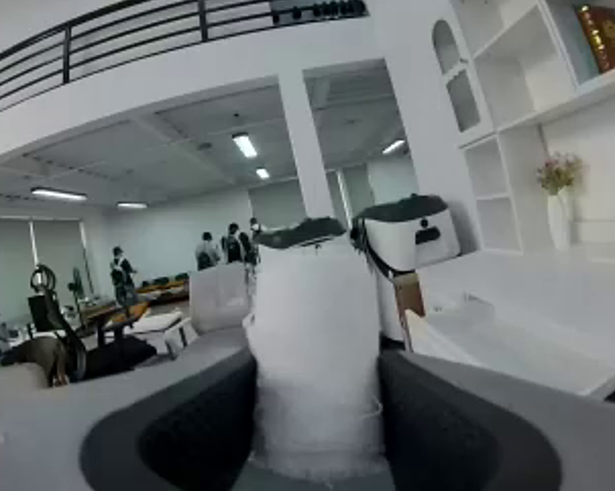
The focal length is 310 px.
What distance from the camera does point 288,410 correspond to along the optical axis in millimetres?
105

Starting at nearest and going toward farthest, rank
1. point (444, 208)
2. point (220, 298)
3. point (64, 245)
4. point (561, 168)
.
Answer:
1. point (561, 168)
2. point (444, 208)
3. point (220, 298)
4. point (64, 245)

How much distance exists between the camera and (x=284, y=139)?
4352 mm

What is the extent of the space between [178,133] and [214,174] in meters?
1.595

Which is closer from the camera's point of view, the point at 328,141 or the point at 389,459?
the point at 389,459

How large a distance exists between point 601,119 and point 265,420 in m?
1.296

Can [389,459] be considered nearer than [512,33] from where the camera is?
Yes

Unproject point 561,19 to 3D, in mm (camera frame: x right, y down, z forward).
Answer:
(741, -638, 587)

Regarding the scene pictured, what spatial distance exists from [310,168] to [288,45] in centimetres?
109.7

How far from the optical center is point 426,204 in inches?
68.38

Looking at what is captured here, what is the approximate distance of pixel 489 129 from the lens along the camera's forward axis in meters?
1.051

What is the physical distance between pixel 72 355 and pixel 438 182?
2690mm

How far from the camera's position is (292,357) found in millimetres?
106

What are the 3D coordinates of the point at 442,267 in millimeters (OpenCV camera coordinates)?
(586, 107, 1281)

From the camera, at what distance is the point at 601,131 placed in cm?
76.2

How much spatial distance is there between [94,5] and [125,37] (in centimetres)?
70.9

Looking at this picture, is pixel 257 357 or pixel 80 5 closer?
pixel 257 357

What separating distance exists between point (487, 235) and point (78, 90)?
3.361 meters

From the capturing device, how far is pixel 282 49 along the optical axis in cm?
230.3

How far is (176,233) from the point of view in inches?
224.56

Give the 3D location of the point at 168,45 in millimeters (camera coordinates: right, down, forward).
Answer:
(-1335, -1815, 2400)

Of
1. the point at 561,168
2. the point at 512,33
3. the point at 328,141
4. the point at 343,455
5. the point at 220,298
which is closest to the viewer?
the point at 343,455

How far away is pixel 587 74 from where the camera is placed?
59.6cm
